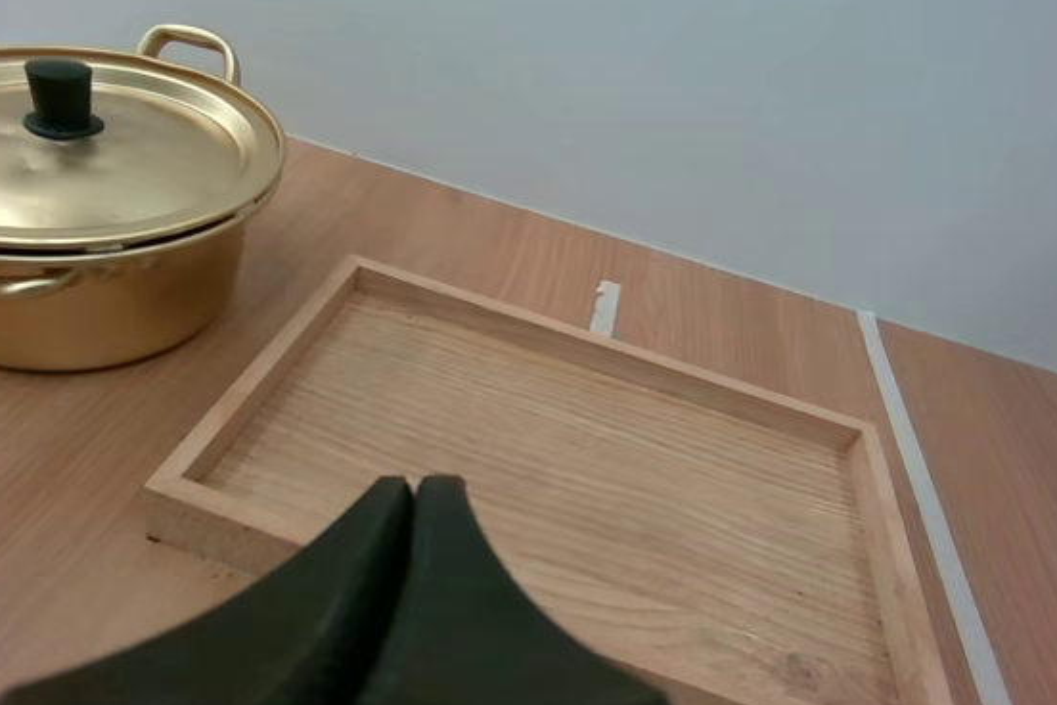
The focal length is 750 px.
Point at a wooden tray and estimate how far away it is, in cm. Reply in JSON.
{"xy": [537, 453], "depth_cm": 30.2}
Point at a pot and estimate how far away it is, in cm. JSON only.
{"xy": [67, 213], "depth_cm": 25.9}
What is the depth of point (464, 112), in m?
0.47
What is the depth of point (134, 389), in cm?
29.4
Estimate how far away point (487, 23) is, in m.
0.44
